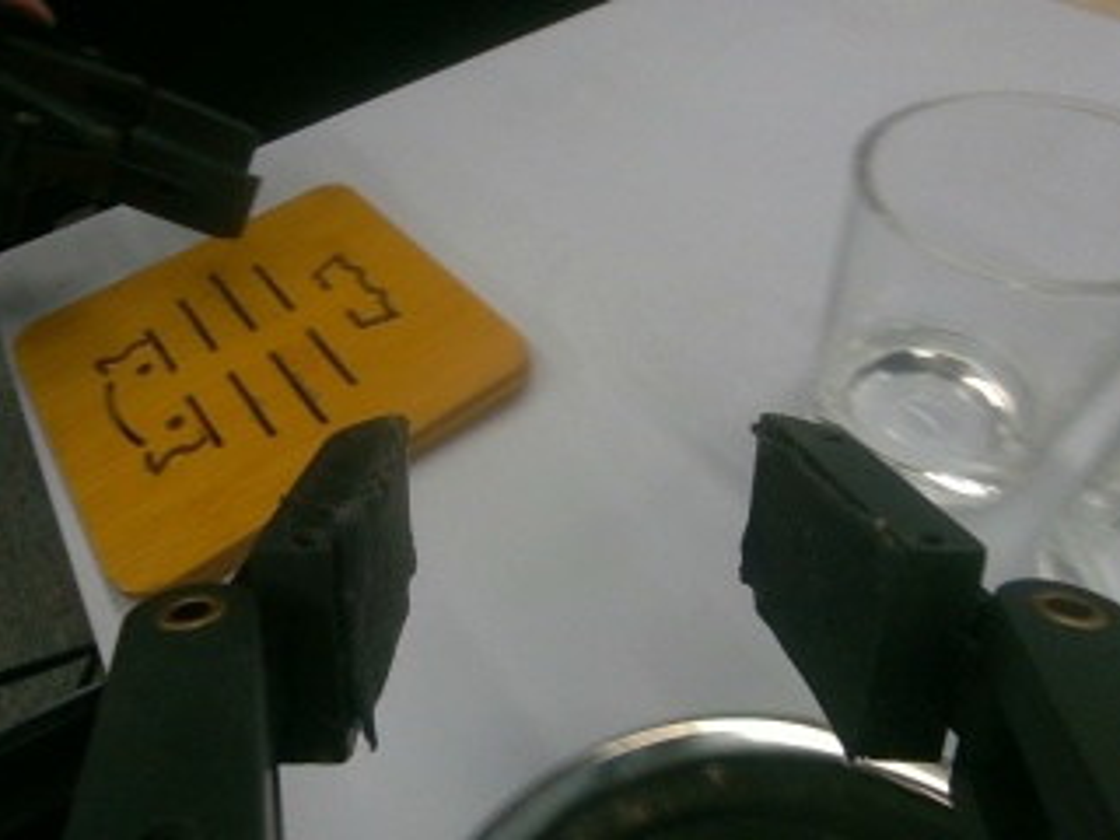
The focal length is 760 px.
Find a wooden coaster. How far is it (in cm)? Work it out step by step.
Location: (299, 327)
Edges: (67, 478), (462, 290)
Apparent span = √((462 - 67)² + (478 - 290)²) = 437 px
Actual span ≈ 14.1 cm
Depth = focal length · actual span / apparent span = 760 · 14.1 / 437 = 24.5 cm
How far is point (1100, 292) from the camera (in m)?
0.141
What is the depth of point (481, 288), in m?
0.281
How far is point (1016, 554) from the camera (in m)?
0.196
